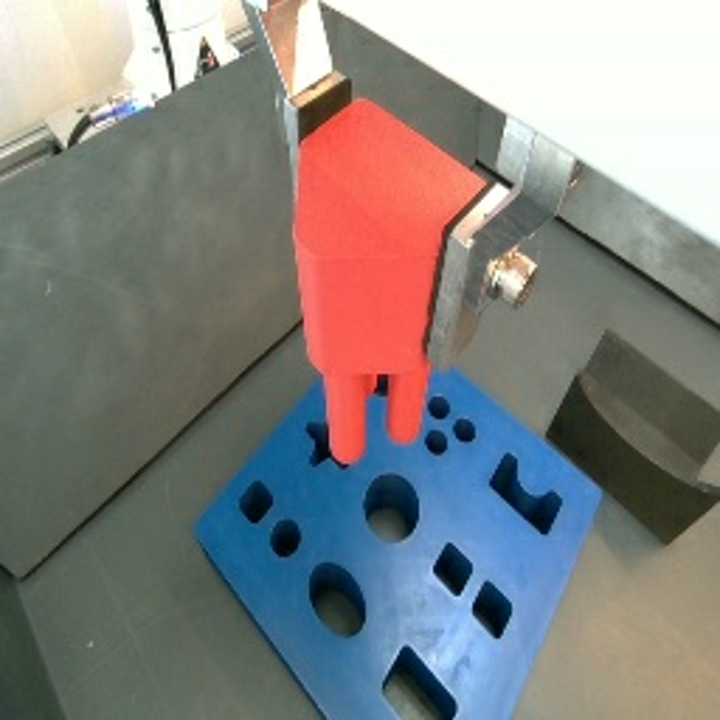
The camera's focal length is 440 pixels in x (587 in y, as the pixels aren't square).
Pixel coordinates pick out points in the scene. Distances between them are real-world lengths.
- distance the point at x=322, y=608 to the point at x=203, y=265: 23.7 cm
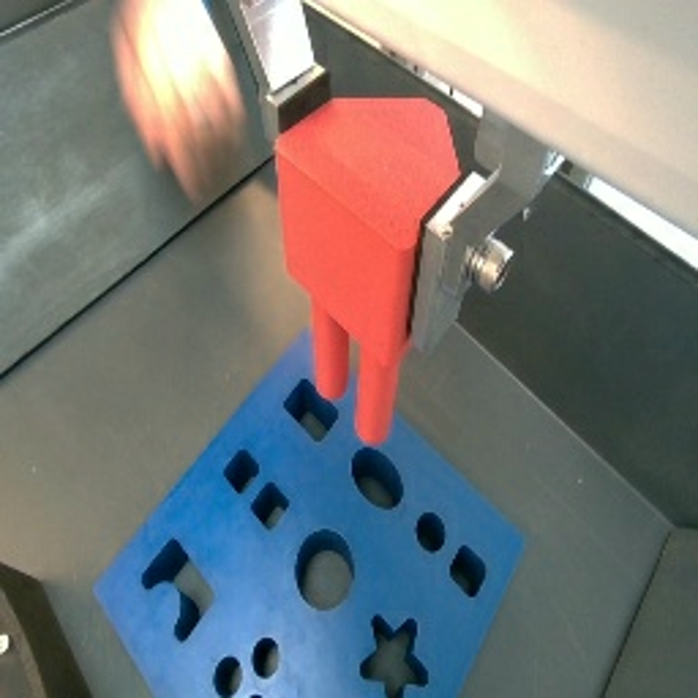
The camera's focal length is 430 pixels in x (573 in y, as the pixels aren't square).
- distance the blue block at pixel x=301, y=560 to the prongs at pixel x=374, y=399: 19.7 cm
